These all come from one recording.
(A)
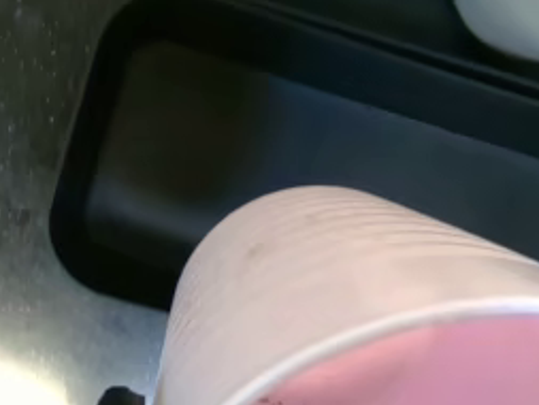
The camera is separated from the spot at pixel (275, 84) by 231 mm.
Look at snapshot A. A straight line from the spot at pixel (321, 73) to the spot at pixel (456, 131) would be 50 mm long.
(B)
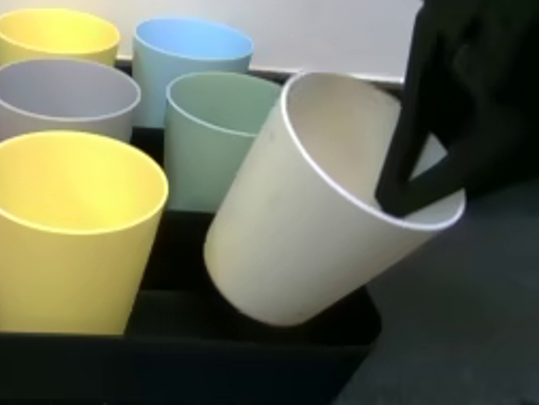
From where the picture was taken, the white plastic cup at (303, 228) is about 243 mm away.
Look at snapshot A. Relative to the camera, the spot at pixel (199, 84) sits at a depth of 225 mm.
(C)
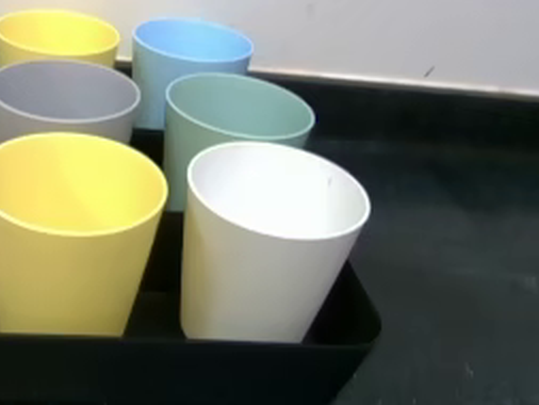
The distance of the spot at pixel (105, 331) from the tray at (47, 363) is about 26 mm.
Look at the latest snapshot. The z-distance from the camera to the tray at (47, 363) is 251 mm.
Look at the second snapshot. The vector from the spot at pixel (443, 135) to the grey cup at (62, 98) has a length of 180 mm.
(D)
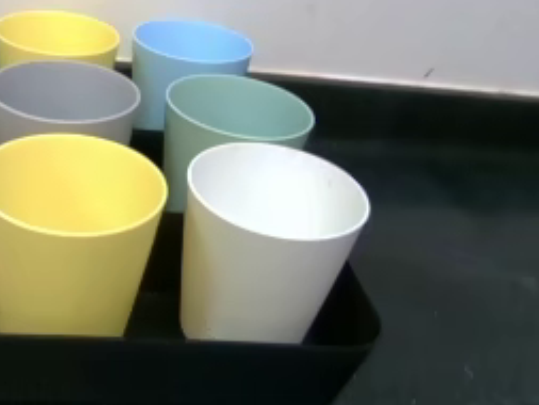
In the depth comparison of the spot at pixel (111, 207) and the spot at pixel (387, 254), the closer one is the spot at pixel (111, 207).
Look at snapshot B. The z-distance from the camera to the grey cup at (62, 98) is 331 mm.
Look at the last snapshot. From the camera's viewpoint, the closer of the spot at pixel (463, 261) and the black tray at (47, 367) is the black tray at (47, 367).
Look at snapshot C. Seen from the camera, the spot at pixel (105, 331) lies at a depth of 264 mm.
